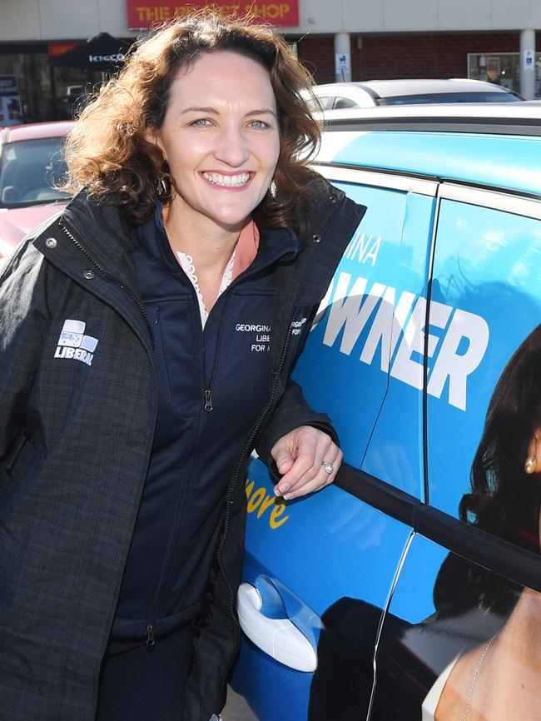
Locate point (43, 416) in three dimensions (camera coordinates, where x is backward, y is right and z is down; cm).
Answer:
(-162, -41, 10)

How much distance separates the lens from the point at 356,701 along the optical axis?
57.4 inches

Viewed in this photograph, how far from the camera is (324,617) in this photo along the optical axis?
1559mm

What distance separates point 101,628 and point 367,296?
80 centimetres

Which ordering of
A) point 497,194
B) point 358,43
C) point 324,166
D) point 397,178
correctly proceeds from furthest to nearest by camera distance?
point 358,43 → point 324,166 → point 397,178 → point 497,194

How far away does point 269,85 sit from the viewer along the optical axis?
1.92 metres

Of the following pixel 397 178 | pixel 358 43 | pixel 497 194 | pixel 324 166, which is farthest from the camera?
pixel 358 43

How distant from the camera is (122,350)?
162 cm

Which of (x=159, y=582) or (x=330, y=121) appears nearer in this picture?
(x=159, y=582)

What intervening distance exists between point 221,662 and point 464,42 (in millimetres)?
21269

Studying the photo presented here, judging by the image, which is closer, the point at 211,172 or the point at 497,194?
the point at 497,194

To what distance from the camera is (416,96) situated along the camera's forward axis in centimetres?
826

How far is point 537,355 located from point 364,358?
44 centimetres

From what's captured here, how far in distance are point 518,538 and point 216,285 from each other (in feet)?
2.76

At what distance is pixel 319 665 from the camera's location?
60.9 inches

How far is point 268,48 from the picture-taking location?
1960 mm

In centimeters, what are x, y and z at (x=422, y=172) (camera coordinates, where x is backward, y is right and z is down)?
(-166, 28, -35)

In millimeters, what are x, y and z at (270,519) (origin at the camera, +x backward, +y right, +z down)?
(-1832, -1, 328)

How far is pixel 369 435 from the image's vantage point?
164 cm

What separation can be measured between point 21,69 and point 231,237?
19.2m

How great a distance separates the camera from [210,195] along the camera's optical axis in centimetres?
180

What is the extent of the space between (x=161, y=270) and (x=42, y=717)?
868 mm

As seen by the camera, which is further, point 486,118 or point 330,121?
point 330,121
